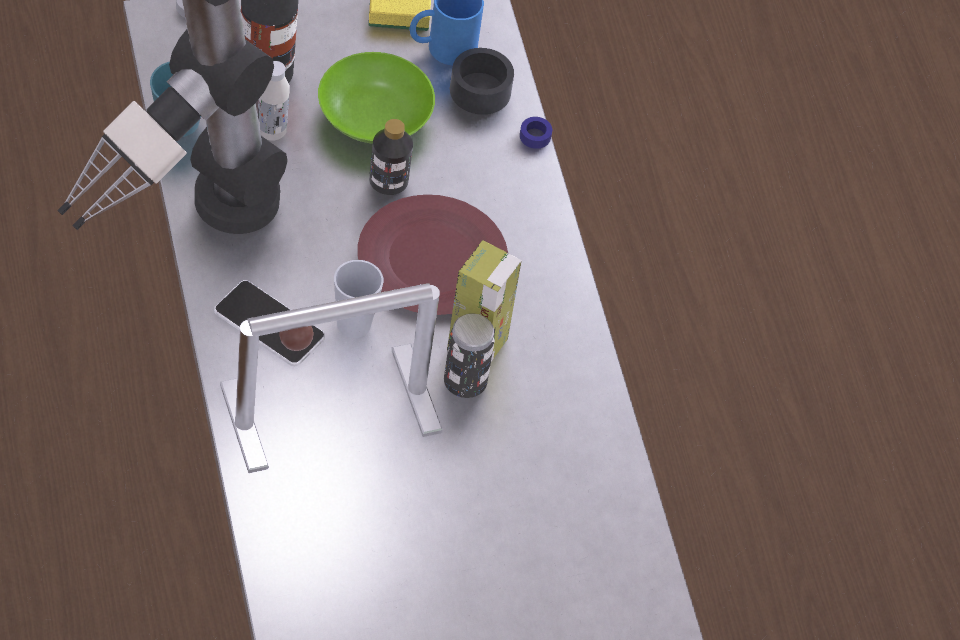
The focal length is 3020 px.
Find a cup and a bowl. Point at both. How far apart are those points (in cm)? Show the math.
Cup: at (353, 285), depth ≈ 448.1 cm
Bowl: at (375, 94), depth ≈ 477.8 cm
Offset in the image plane ≈ 30.6 cm
Depth offset = 477.8 - 448.1 = 29.7 cm
Straight-line distance = √(offset in the image plane² + depth offset²) = √(30.6² + 29.7²) = 42.6 cm
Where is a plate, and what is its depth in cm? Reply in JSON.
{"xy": [426, 243], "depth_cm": 461.1}
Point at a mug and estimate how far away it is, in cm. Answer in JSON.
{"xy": [451, 28], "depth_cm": 476.7}
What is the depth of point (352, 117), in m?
4.746
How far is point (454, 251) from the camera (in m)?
4.607
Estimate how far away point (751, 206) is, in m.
5.883
